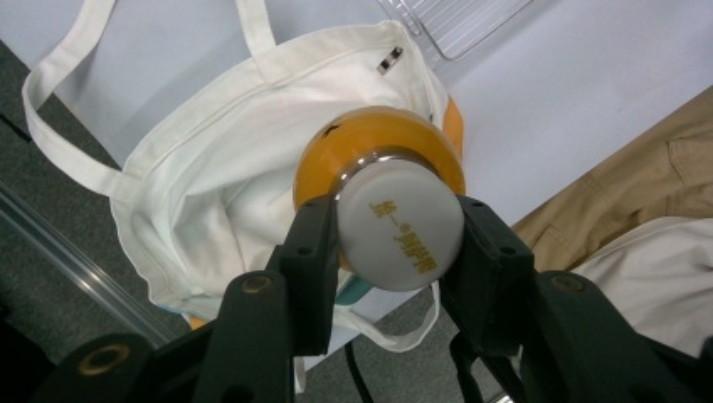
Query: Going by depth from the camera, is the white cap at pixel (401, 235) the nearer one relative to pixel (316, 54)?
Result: yes
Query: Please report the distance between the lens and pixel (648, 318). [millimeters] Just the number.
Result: 441
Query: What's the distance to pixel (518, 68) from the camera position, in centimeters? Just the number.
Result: 36.8
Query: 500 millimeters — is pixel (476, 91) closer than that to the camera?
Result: yes
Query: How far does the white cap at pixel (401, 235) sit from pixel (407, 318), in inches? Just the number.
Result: 44.0
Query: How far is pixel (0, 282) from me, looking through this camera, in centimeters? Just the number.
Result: 110.4
